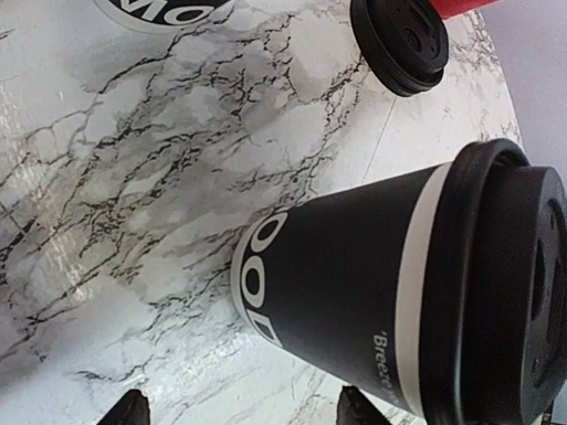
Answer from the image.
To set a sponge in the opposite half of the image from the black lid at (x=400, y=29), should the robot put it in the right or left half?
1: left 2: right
1
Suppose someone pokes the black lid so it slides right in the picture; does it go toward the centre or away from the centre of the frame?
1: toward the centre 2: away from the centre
2
